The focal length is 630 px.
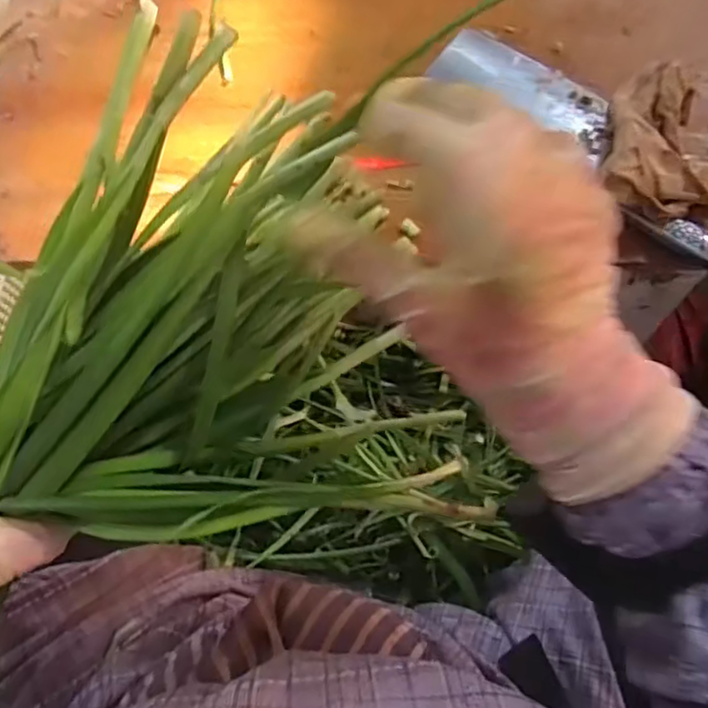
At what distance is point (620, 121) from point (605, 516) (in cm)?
42.2

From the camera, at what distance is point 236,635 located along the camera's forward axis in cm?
34.8

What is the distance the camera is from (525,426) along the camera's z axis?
233mm

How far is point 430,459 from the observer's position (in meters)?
0.555

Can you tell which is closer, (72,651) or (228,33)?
(72,651)

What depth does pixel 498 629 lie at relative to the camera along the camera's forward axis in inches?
17.15

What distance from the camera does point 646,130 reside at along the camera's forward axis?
1.724 ft

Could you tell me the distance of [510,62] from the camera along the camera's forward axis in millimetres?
596

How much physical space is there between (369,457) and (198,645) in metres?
0.222

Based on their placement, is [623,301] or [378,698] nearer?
[378,698]

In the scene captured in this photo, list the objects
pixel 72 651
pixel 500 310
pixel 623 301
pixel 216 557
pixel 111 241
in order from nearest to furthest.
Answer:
pixel 500 310 < pixel 111 241 < pixel 72 651 < pixel 216 557 < pixel 623 301

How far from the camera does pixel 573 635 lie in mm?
399

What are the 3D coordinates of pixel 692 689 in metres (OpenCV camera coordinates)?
(0.125, 0.124, 0.219)

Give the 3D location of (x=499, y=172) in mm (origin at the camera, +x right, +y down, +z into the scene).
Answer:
(47, -58, 203)

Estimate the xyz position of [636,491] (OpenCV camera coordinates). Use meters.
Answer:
(0.105, 0.051, 0.224)

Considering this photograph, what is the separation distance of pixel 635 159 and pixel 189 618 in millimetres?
484

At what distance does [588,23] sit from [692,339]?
0.395 meters

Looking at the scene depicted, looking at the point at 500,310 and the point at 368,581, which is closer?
the point at 500,310

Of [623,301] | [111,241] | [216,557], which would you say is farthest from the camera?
[623,301]

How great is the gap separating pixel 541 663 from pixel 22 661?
31.7 cm

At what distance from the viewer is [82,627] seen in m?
0.396

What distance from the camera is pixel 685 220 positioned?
1.739ft

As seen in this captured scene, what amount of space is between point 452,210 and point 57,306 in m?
0.158
